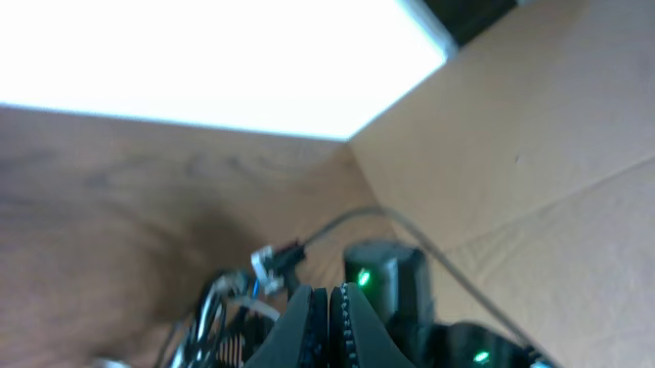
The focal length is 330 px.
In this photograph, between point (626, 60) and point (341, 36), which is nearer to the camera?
point (341, 36)

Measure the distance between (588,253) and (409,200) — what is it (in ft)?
1.329

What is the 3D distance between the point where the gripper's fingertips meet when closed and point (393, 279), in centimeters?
16.6

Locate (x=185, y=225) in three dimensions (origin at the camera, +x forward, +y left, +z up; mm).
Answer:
(471, 205, -58)

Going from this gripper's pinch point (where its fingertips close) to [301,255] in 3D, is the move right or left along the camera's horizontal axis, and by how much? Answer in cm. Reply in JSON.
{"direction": "left", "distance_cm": 2.7}

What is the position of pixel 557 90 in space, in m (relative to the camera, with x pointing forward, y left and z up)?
(0.699, -0.483, 0.200)

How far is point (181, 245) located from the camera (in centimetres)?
45.0

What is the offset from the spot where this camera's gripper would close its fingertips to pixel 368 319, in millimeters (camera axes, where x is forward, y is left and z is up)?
(-25, -9, 5)

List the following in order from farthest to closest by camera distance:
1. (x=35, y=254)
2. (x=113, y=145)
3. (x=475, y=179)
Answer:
(x=475, y=179), (x=113, y=145), (x=35, y=254)

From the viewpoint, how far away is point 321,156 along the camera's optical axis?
858 millimetres

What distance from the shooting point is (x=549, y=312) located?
2.437 feet

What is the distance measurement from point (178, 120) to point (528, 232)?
2.515 feet

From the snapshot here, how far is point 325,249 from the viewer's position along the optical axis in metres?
0.675

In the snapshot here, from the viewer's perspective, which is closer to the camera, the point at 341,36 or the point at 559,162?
the point at 341,36

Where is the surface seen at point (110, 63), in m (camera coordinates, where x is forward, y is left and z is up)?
(0.397, 0.265, 0.146)

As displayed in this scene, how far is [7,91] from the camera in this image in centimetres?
36.9

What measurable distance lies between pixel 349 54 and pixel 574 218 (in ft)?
1.919

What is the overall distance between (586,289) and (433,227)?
345 mm

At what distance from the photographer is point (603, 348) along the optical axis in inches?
27.20

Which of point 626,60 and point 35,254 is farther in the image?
point 626,60

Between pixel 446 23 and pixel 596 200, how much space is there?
1.582ft

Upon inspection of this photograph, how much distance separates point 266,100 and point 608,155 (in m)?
0.688

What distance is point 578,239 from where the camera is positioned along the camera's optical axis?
0.703 m

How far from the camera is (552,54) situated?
2.290 feet

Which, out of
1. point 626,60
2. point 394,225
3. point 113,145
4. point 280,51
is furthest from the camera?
point 394,225

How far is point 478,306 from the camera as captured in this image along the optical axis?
0.830 meters

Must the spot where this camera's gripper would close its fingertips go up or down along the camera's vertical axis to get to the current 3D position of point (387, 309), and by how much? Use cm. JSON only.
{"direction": "down", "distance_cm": 6.1}
